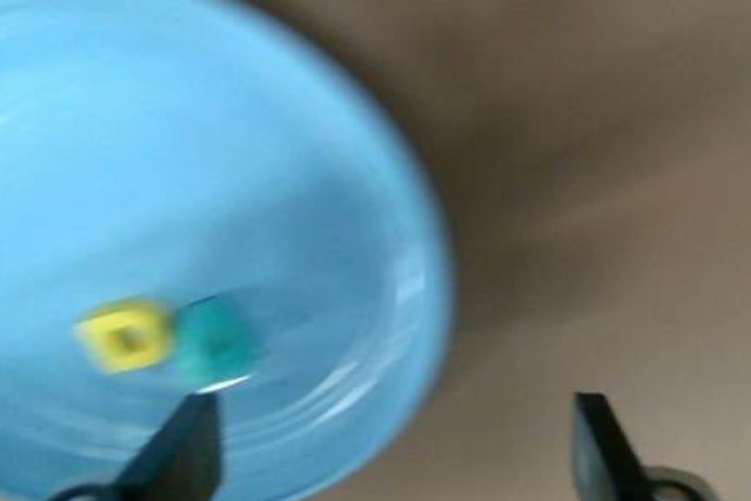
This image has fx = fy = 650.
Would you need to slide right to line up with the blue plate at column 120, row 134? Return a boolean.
false
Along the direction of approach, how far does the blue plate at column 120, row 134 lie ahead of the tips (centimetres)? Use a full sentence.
The along-axis distance from the fingertips to the blue plate at column 120, row 134 works out to 2.9cm.
